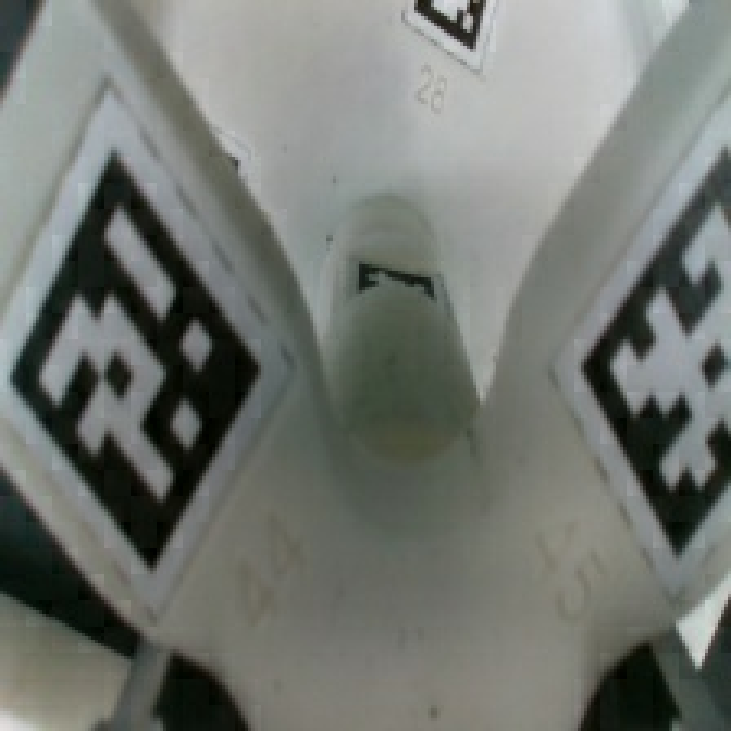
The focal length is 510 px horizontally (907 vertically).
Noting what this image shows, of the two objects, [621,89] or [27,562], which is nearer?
[621,89]

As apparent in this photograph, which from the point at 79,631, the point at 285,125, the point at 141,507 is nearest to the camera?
the point at 141,507

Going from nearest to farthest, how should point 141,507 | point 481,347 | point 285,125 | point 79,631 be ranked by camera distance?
point 141,507 < point 285,125 < point 481,347 < point 79,631

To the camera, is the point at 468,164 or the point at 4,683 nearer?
the point at 468,164

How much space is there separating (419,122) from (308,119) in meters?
0.04

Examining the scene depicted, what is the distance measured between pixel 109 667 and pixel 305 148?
0.464ft

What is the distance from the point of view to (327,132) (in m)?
0.17

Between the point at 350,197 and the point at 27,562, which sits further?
the point at 27,562

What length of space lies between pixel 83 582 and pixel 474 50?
0.18 meters

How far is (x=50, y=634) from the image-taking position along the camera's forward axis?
201 mm

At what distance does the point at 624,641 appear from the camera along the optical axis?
0.06 metres

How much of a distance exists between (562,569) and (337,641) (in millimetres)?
27

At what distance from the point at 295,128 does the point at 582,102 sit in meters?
0.09

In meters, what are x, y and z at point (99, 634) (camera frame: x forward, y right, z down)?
(0.205, -0.108, 0.061)

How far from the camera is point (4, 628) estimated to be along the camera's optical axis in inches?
7.75

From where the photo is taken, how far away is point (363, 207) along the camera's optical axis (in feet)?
0.55

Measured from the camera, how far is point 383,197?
170 mm

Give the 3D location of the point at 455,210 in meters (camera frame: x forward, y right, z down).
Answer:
(0.171, 0.028, -0.028)

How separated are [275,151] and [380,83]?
0.116 ft

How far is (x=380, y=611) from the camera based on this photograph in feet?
0.20

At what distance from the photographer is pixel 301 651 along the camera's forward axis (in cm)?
6.2

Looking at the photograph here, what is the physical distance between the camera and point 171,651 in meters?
0.06

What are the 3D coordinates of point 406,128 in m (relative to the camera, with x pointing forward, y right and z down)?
(0.165, 0.011, -0.042)
